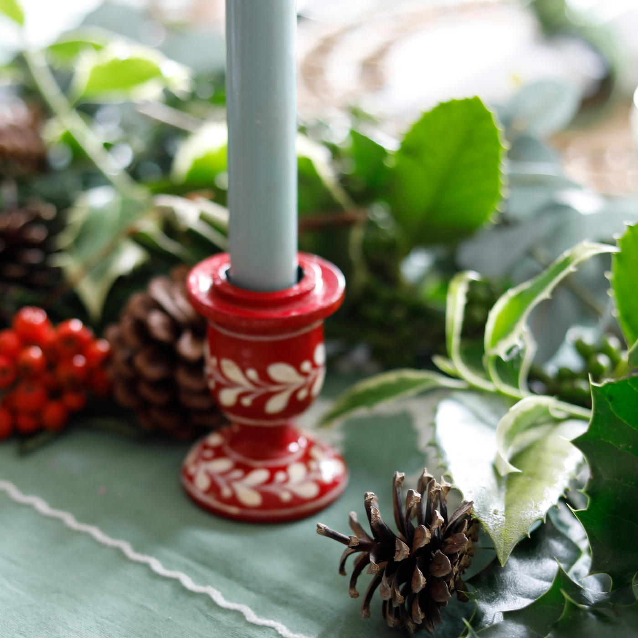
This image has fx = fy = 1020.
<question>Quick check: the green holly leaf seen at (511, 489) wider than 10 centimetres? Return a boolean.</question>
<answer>False</answer>
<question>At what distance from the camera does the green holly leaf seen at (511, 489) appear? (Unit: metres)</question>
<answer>Maybe 0.29 metres.</answer>
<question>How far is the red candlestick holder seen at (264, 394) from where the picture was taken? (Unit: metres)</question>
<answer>Depth: 0.33 metres.</answer>
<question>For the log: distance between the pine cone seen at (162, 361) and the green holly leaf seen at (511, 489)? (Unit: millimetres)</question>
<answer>My estimate is 138 millimetres.</answer>
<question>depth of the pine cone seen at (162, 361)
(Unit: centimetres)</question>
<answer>It's roughly 36 centimetres from the lens.</answer>
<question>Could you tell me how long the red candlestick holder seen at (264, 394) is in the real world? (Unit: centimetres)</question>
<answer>That's around 9 centimetres.</answer>
